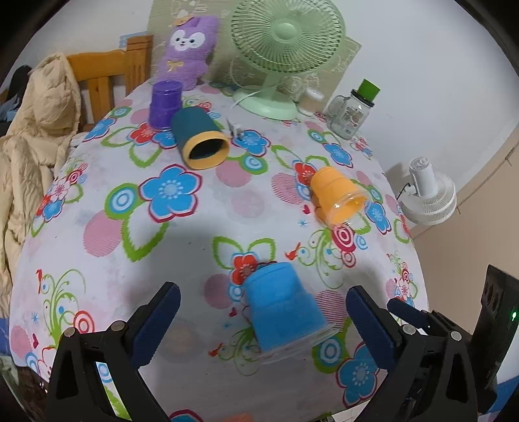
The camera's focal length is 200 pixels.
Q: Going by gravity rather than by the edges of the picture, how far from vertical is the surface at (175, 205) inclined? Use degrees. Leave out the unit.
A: 90
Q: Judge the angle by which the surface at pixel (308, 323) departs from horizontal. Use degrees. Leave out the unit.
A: 31
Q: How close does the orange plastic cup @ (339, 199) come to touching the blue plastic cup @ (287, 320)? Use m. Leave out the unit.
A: 0.116
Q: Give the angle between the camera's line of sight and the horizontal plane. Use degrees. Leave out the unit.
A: 51
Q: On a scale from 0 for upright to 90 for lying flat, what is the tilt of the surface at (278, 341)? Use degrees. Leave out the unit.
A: 40
